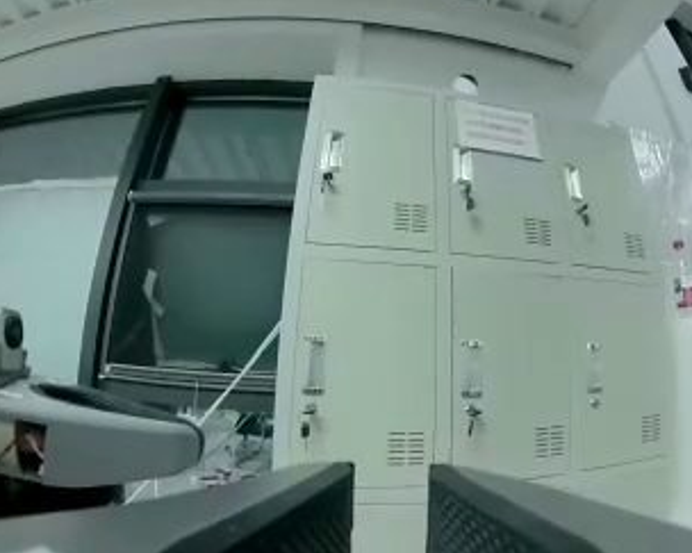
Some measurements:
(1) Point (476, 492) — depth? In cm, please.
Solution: 8.1
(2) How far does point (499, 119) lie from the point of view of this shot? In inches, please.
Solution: 30.2
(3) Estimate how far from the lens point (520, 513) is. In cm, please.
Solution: 6.6
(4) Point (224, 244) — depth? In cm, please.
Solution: 154.7
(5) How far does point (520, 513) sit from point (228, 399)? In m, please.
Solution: 1.326
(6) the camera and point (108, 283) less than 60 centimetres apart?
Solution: no
